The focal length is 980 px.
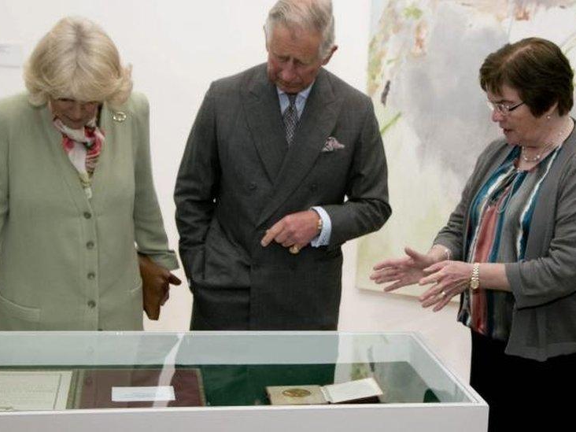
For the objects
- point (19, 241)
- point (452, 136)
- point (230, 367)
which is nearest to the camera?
point (230, 367)

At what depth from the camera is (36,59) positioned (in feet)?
8.45

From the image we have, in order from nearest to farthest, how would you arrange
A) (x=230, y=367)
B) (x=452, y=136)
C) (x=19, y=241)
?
(x=230, y=367) < (x=19, y=241) < (x=452, y=136)

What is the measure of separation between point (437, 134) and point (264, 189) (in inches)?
67.5

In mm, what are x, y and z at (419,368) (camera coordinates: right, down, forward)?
(312, 364, 2328)

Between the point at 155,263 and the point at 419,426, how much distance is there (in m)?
1.31

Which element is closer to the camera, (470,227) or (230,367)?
(230,367)

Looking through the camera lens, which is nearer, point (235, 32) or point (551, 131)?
point (551, 131)

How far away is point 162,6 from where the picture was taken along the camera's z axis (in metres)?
4.92

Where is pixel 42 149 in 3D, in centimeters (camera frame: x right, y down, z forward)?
(-68, -19, 270)

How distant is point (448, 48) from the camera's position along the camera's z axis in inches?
176

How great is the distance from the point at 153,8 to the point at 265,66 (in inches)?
78.6

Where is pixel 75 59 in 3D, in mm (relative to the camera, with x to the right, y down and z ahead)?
(-557, -410, 2547)

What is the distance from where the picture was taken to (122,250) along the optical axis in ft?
9.40

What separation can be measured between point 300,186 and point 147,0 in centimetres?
226

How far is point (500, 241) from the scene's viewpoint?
285cm

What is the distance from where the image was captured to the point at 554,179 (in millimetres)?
2746

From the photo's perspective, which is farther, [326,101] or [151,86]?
[151,86]

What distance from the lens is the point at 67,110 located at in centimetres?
264

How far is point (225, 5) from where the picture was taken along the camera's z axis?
4.88 m

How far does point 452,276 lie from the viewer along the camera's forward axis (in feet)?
9.06

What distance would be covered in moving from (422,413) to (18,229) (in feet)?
4.30

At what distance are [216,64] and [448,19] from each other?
1.20 meters
